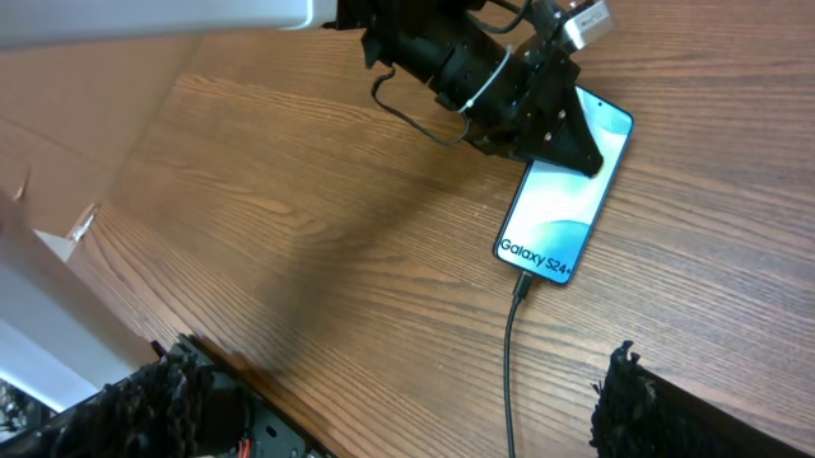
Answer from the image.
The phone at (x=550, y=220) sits 0.30 metres from the gripper's fingertips.
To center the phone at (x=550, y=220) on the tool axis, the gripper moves 0.13 metres to the right and 0.07 metres down.
